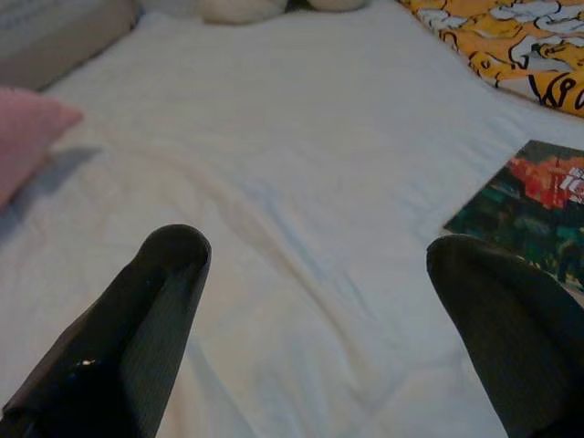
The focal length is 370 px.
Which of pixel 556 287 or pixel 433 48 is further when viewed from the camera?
pixel 433 48

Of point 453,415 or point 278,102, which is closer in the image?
point 453,415

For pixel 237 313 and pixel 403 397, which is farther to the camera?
pixel 237 313

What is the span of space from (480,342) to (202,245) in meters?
0.070

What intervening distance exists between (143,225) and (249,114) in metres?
0.255

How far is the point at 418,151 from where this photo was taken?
0.443 meters

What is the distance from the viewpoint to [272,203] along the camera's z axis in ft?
1.268

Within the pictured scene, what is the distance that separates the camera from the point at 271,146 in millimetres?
477

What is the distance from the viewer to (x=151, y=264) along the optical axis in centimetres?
7.7

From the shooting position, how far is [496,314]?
0.246ft

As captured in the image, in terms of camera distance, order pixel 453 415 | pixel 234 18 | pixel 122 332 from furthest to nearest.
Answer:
pixel 234 18, pixel 453 415, pixel 122 332

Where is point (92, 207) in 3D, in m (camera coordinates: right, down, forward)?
(-0.219, -0.015, 0.397)

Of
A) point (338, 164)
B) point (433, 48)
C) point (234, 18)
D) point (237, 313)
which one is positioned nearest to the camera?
point (237, 313)

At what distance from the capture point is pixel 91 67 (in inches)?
30.98

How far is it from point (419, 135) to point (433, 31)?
0.431 meters

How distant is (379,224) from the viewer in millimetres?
353

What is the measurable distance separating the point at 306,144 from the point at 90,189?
0.853 feet

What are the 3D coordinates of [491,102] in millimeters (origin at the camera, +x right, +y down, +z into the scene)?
(275, -168, 520)

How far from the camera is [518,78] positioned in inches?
20.49

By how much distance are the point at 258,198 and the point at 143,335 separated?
333 millimetres

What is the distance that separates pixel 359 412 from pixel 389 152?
11.83 inches

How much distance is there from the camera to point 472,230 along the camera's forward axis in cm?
33.1

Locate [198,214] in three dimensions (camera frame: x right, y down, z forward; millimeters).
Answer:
(-100, -7, 379)
